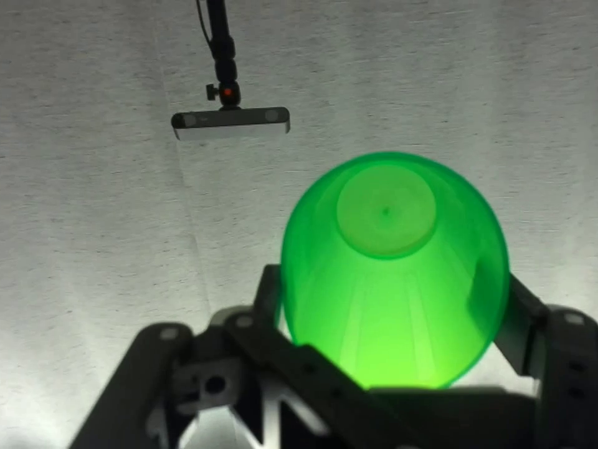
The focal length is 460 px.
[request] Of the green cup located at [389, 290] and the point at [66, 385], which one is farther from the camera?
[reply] point at [66, 385]
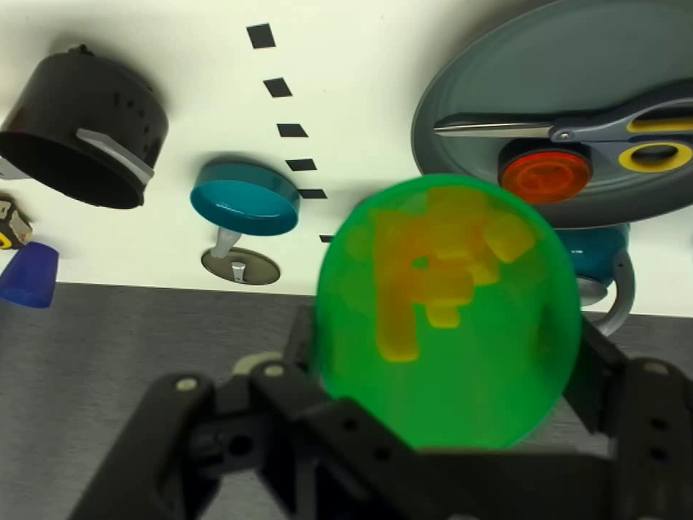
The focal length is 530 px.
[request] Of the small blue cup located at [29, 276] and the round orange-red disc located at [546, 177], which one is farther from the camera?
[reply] small blue cup
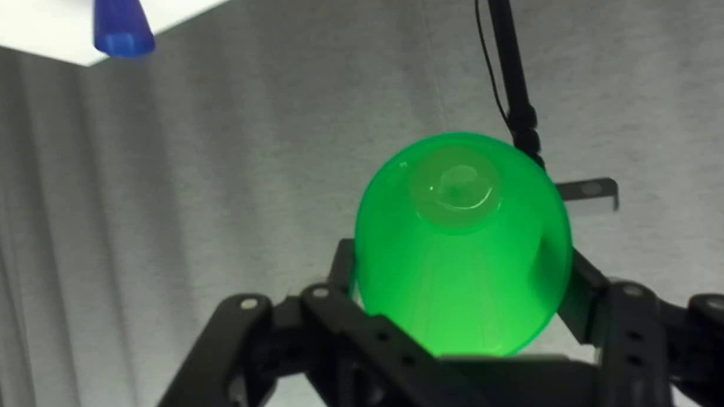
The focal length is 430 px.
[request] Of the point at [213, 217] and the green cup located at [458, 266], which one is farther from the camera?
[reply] point at [213, 217]
